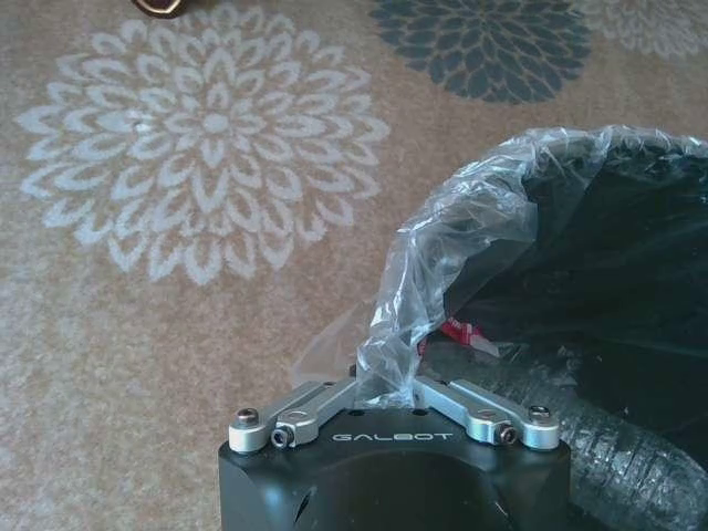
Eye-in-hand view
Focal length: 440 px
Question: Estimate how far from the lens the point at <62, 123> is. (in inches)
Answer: It's roughly 20.9 inches from the lens.

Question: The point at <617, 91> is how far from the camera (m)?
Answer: I'd say 0.691 meters.

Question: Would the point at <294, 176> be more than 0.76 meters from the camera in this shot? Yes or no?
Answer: No

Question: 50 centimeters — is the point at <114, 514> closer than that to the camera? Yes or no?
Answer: Yes

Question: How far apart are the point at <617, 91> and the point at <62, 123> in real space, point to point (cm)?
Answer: The distance is about 80.4 centimeters.

